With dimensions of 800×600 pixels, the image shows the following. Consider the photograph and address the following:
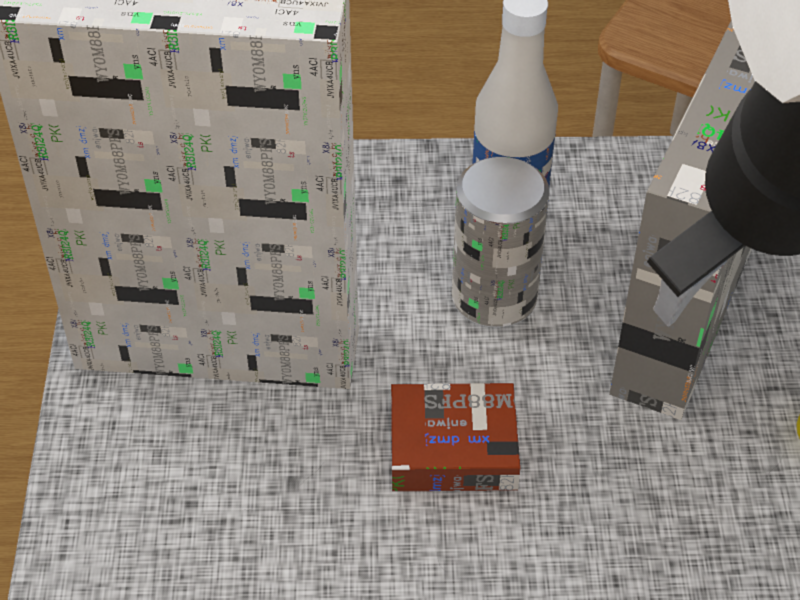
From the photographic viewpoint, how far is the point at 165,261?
0.978 metres

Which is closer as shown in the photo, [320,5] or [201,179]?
[320,5]

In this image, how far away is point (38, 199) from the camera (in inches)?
37.15

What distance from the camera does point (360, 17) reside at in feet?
8.870

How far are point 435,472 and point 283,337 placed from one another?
0.474 feet

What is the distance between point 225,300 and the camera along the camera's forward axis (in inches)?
39.51

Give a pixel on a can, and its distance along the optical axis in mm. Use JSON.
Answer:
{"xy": [498, 240], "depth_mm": 1029}

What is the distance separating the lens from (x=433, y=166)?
4.006 ft

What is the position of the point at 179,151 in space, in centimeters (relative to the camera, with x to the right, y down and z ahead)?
(-13.6, -9.1, 89.9)

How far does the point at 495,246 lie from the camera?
40.71 inches

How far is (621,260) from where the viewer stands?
1.152 metres

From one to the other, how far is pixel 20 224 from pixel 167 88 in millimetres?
1569

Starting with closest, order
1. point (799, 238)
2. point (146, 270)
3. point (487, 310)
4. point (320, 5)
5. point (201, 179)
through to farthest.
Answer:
point (799, 238), point (320, 5), point (201, 179), point (146, 270), point (487, 310)

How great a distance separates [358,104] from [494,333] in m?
1.496

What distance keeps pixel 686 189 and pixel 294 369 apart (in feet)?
1.042

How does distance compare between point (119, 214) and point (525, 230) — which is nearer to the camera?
point (119, 214)

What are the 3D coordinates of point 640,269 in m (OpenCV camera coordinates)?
(0.158, -0.020, 0.958)

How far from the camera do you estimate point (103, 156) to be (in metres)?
0.908
